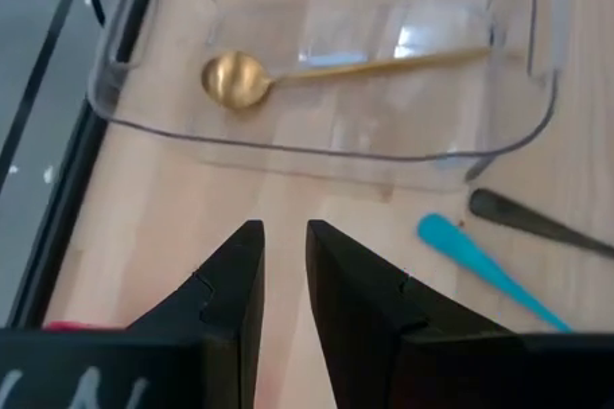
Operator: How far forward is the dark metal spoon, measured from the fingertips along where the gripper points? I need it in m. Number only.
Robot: 0.153
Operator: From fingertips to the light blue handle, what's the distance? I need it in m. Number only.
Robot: 0.204
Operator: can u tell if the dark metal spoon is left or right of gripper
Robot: right
